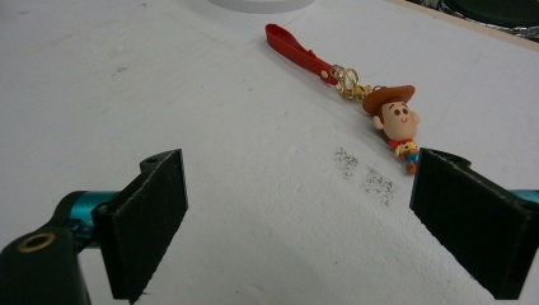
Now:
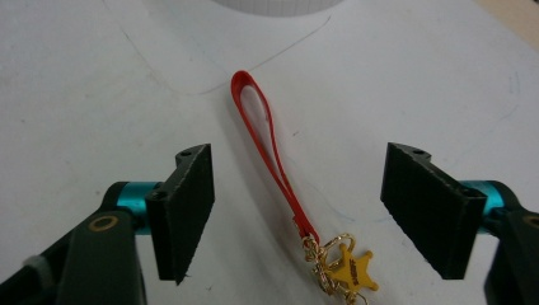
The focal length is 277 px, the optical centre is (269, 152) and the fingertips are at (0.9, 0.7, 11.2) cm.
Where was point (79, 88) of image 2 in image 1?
[173, 49]
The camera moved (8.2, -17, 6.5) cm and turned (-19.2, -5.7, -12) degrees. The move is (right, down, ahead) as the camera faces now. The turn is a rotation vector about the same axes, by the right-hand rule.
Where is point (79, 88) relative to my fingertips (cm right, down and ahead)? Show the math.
Match in image 1: (173, 49)
Lens distortion: small
Without the rotation = (173, 49) rotated by (19.2, 5.7, 12) degrees = (224, -91)
Parallax in y = -91 - 88 = -179 px
Pixels from centre = -91 - 152 = -243 px
Depth = (focal length * move down - pixels from centre * move ahead) / parallax = (277 * (-17) - (-243) * 6.5) / (-179) = (-4709 - (-1579.5)) / (-179) = -3129.5 / (-179) = 17.5 cm
Right of the camera = (x - centre x) * depth / focal length = (79 - 269) * 17.5 / 277 = -12.0 cm
Down from the camera = (y - centre y) * depth / focal length = (88 - 152) * 17.5 / 277 = -4.0 cm
From the fingertips = (right, down, depth) - fingertips = (-12.0, -4.0, 17.5) - (0.9, 0.7, 11.2) = (-12.9, -4.7, 6.3) cm
Would closing now pinch that exact spot? no
